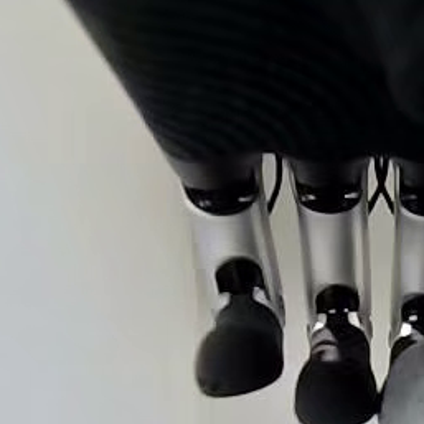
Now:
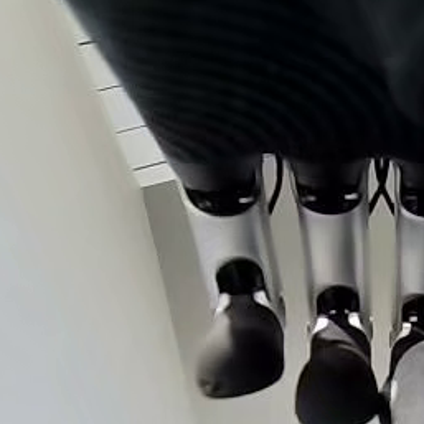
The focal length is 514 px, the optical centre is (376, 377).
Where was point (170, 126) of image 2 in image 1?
on the gripper
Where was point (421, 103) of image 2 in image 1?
on the gripper
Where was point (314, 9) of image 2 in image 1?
on the gripper
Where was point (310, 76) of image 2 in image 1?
on the gripper
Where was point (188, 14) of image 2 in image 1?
on the gripper
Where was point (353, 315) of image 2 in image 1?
on the gripper
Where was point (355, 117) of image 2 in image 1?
on the gripper
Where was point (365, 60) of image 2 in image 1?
on the gripper
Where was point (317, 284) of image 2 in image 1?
on the gripper
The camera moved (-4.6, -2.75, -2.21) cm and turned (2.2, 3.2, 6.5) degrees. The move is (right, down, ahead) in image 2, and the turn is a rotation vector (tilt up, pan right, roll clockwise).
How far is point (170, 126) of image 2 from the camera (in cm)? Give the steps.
Match in image 1: it moves with the camera, so can't triangulate
Estimated depth ≈ 8.4 cm
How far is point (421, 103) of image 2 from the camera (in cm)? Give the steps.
Match in image 1: it moves with the camera, so can't triangulate
Estimated depth ≈ 6.6 cm
